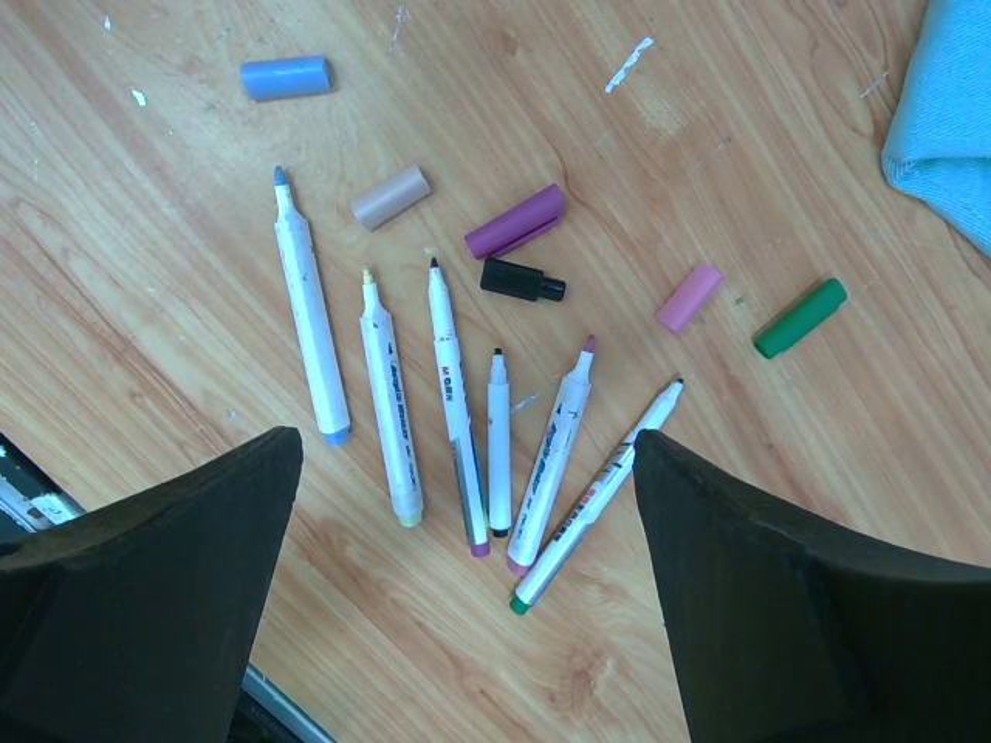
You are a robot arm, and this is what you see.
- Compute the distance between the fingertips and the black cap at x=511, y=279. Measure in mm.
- about 106 mm
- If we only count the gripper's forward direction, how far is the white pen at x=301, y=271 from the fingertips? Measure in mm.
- about 98 mm
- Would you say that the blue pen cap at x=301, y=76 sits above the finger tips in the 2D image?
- yes
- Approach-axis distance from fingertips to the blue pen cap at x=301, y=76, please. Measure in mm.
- about 140 mm
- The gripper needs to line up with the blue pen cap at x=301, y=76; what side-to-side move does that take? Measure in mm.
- left by 63 mm
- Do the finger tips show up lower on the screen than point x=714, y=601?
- no
